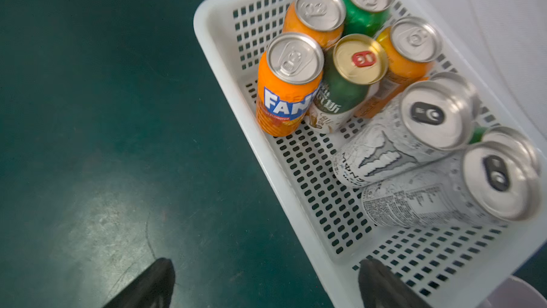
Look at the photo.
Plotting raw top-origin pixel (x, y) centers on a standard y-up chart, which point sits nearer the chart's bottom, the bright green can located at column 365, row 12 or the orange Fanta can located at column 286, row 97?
The bright green can

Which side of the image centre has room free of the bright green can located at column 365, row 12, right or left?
Left

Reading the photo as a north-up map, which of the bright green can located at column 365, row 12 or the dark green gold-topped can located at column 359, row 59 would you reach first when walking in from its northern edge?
The bright green can

